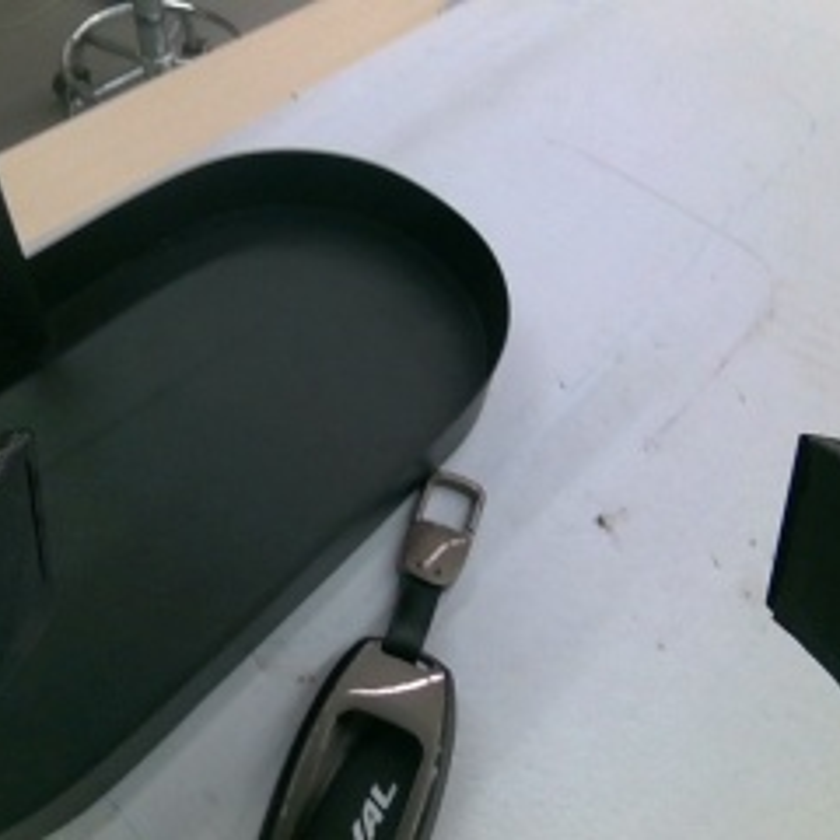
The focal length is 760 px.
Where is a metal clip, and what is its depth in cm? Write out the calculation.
Pixel: (439, 544)
Opposite edges: (415, 520), (472, 539)
Apparent size = sqrt((472 - 415)^2 + (539 - 520)^2) = 60 px
Physical size ≈ 1.9 cm
Distance = focal length * physical size / apparent size = 760 * 1.9 / 60 = 24.1 cm
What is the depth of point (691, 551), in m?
0.26
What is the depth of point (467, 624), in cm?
23.8
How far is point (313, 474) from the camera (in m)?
0.26
